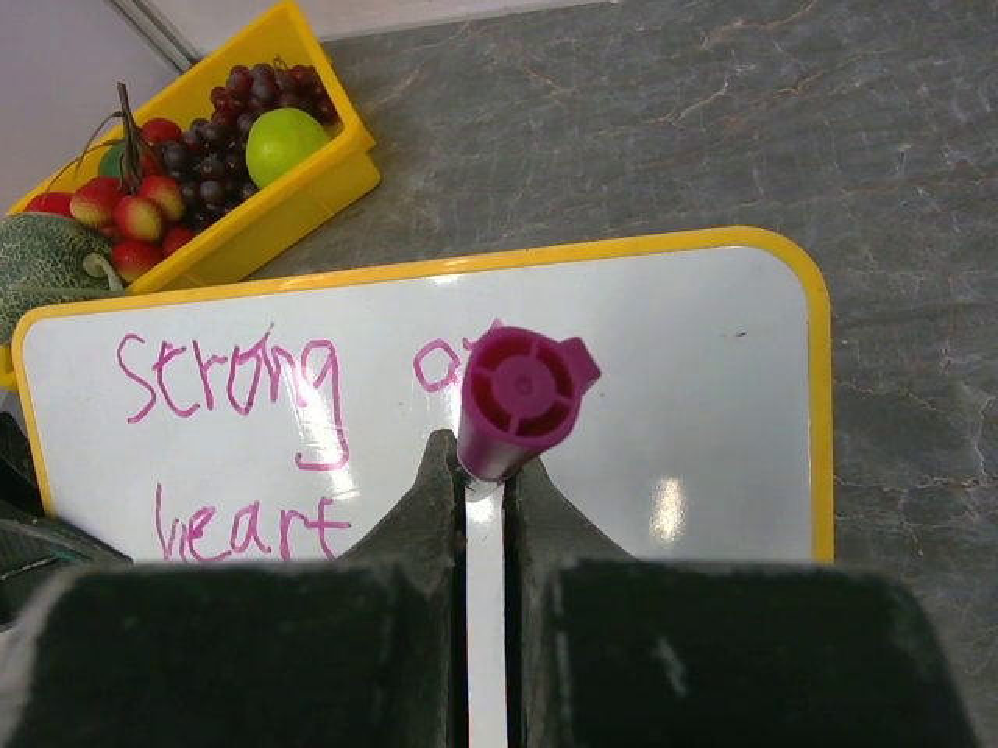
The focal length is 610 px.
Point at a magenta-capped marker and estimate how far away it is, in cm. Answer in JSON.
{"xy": [524, 385], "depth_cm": 6.6}
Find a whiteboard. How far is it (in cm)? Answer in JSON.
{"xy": [181, 455], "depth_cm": 26.7}
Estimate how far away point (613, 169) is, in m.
0.429
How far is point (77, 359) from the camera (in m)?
0.279
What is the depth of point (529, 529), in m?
0.094
